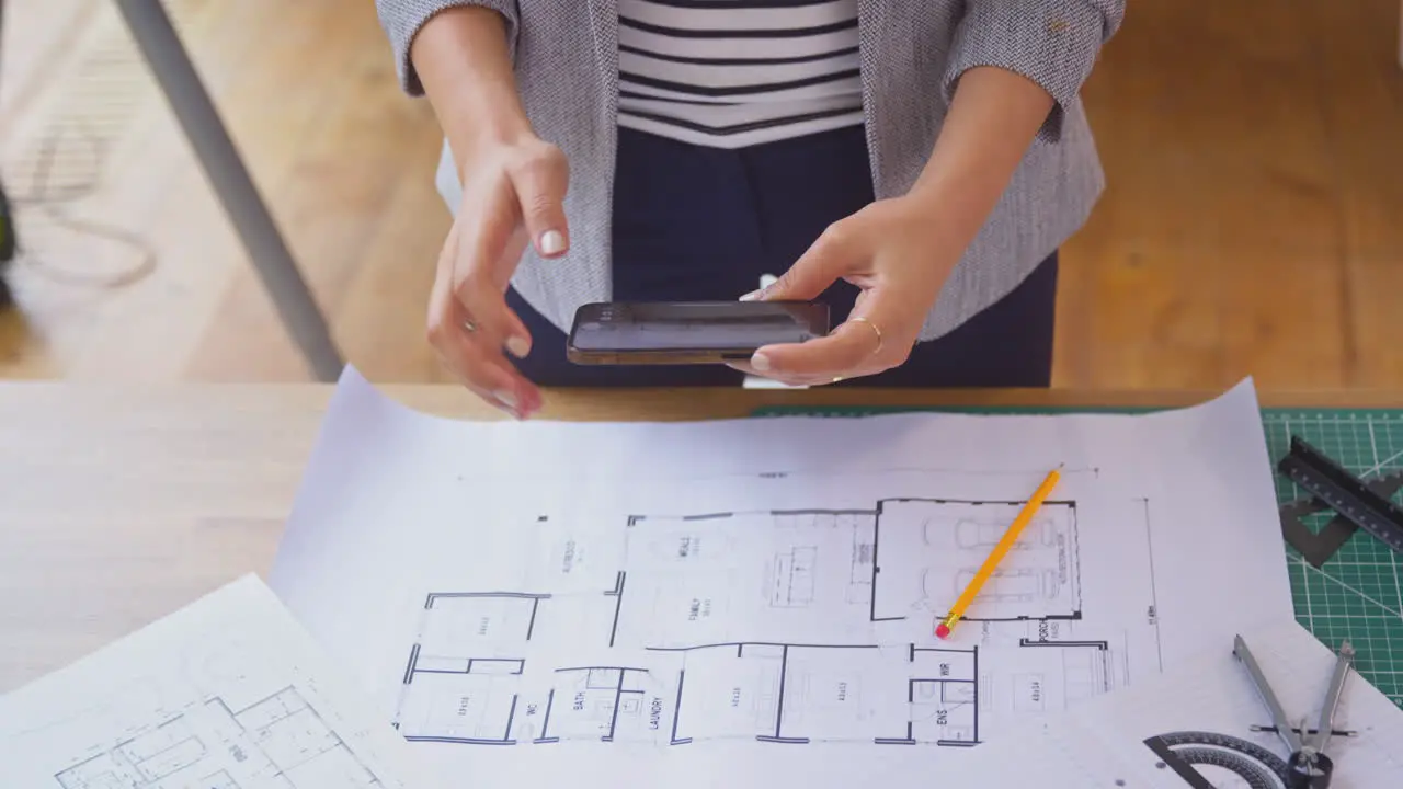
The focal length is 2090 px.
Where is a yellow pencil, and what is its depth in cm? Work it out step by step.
Position in the image: (997, 553)
Endpoints: (938, 636), (1061, 466)
Span in pixels = √((1061 - 938)² + (636 - 466)²) = 210 px
True span ≈ 12.1 cm
Depth = focal length × true span / span in pixels = 2090 × 12.1 / 210 = 120.4 cm
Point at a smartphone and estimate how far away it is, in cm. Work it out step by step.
Position in the image: (689, 330)
Endpoints: (569, 341), (827, 322)
Span in pixels = √((827 - 569)² + (341 - 322)²) = 259 px
True span ≈ 14.3 cm
Depth = focal length × true span / span in pixels = 2090 × 14.3 / 259 = 115.4 cm
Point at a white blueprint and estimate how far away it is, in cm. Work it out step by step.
Position in the image: (770, 582)
Endpoints: (285, 595), (1281, 560)
Span in pixels = √((1281 - 285)² + (595 - 560)²) = 997 px
True span ≈ 58.1 cm
Depth = focal length × true span / span in pixels = 2090 × 58.1 / 997 = 121.8 cm
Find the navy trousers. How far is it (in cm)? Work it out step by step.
Position in the image: (760, 236)
Endpoints: (511, 290), (1050, 316)
Span in pixels = √((1050 - 511)² + (316 - 290)²) = 540 px
True span ≈ 35.9 cm
Depth = focal length × true span / span in pixels = 2090 × 35.9 / 540 = 138.9 cm
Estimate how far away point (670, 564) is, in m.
1.233
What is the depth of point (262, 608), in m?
1.230
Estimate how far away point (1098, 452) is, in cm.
126.5
